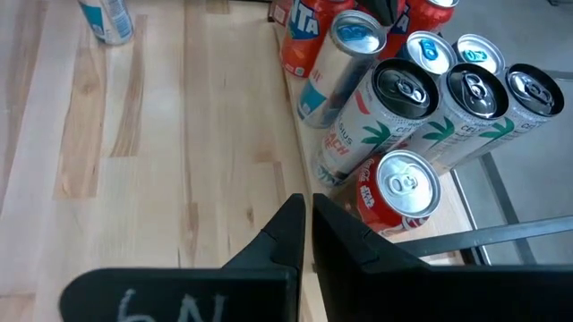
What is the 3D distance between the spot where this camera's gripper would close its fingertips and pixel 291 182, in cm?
27.2

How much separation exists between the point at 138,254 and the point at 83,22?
1.122 ft

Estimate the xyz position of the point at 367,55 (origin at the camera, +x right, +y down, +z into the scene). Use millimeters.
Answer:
(72, -88, 249)

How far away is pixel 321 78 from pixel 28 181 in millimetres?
338

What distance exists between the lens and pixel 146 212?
1.084 ft

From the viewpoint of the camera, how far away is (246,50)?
17.89 inches

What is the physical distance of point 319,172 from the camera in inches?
12.73

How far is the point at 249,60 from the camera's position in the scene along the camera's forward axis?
44.8 centimetres

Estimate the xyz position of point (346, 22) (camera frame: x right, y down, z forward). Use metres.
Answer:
(0.057, -0.121, 0.259)

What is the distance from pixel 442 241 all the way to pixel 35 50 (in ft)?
1.686

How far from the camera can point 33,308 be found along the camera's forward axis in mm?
276

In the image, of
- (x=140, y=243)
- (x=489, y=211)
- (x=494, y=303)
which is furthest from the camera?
(x=489, y=211)

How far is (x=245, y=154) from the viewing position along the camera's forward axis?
38.4 cm

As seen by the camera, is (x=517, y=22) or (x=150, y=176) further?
(x=517, y=22)

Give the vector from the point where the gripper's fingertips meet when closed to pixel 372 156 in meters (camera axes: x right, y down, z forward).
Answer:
(0.063, -0.020, 0.133)

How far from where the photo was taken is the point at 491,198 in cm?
146.1

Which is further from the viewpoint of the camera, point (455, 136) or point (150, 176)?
point (150, 176)

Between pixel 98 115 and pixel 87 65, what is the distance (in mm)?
81

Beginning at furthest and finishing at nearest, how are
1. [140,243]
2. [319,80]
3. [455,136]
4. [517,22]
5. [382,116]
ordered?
[517,22] → [140,243] → [319,80] → [455,136] → [382,116]

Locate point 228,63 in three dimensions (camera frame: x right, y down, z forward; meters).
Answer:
(-0.082, -0.141, 0.437)

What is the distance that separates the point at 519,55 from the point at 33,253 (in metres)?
2.659

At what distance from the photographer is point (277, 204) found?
0.366 metres

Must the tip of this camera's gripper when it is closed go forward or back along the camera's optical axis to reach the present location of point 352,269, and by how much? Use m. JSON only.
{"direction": "back", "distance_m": 0.048}

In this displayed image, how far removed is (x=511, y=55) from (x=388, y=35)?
2214mm

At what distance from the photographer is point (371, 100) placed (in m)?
0.209

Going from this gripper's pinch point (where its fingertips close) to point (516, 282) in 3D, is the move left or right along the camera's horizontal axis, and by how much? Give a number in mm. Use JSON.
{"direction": "right", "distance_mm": 18}
